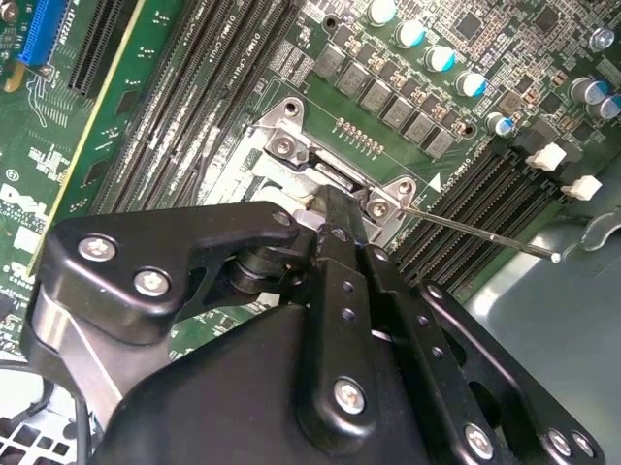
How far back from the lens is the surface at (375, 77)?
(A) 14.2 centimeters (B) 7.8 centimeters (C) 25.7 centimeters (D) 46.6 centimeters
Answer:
(A)
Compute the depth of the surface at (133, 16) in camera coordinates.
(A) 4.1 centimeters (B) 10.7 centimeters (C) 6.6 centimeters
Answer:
(B)
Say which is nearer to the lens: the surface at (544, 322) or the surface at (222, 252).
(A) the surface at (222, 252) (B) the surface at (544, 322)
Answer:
(A)
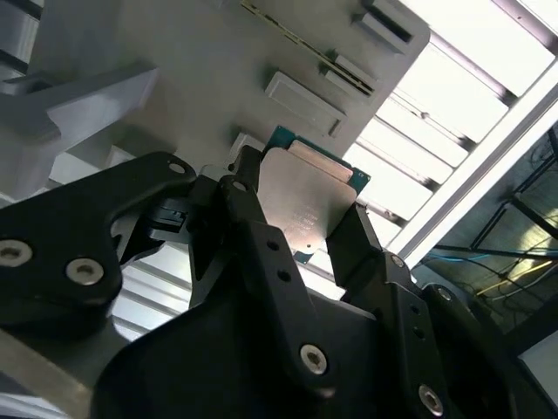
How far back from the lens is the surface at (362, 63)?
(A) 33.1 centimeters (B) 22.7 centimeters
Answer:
(B)
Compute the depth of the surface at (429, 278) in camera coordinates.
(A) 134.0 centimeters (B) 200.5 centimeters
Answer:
(A)
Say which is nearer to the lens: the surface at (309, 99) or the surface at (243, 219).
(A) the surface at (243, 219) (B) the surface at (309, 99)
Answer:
(A)
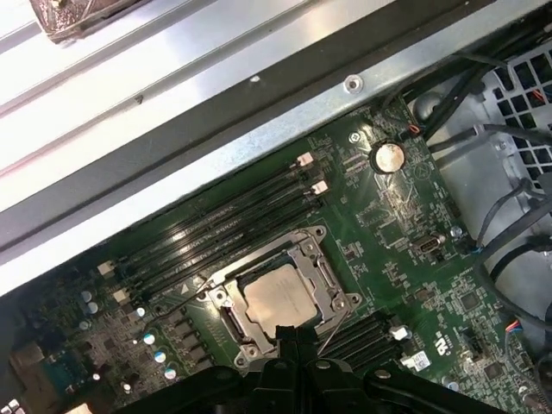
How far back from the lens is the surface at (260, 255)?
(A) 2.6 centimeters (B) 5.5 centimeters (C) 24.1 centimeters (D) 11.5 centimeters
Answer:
(C)
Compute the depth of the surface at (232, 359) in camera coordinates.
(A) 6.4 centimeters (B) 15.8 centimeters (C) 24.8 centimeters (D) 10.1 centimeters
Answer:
(C)
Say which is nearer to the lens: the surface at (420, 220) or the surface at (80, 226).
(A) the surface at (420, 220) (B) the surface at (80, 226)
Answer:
(B)
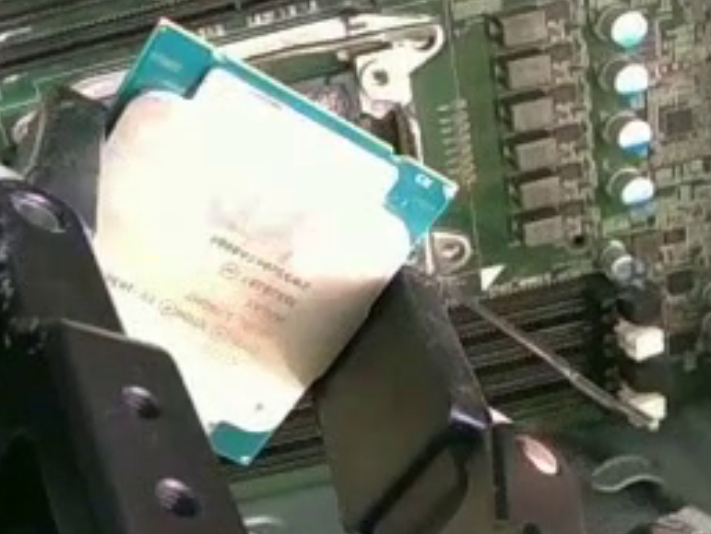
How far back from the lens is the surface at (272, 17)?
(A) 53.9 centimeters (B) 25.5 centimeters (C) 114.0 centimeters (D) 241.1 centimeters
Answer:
(B)
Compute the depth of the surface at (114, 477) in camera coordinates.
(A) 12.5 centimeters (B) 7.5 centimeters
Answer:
(B)
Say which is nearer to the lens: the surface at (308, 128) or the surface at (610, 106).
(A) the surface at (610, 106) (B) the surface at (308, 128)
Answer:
(B)
